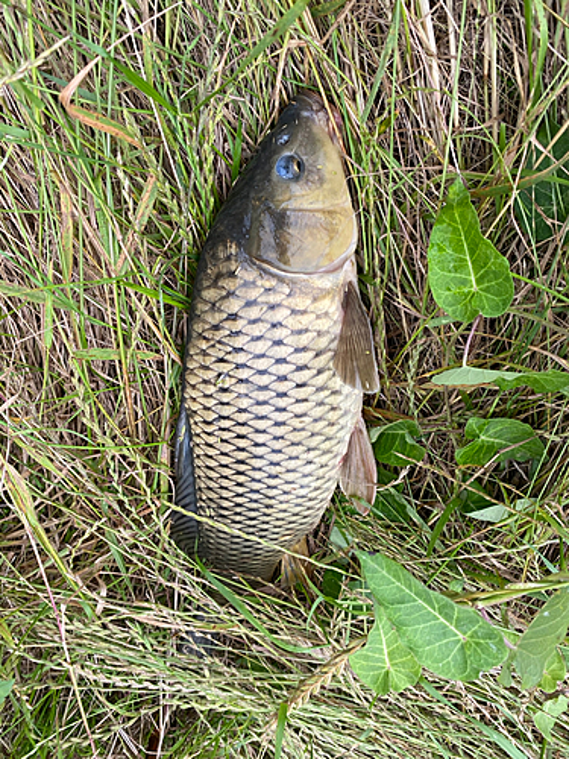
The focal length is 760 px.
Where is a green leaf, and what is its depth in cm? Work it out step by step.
Location: (433, 623)
Edge pixels: (357, 554), (489, 668)
Span in pixels = √((489 − 357)² + (668 − 554)²) = 174 px
Real span ≈ 12.7 cm
Distance = focal length × real span / span in pixels = 760 × 12.7 / 174 = 55.5 cm
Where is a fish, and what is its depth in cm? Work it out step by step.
Location: (275, 357)
Edge pixels: (252, 576), (307, 93)
Span in pixels = √((307 − 252)² + (576 − 93)²) = 486 px
Real span ≈ 39.9 cm
Distance = focal length × real span / span in pixels = 760 × 39.9 / 486 = 62.4 cm
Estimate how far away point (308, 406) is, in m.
0.626
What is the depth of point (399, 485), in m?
0.744
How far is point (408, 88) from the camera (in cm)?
64.1
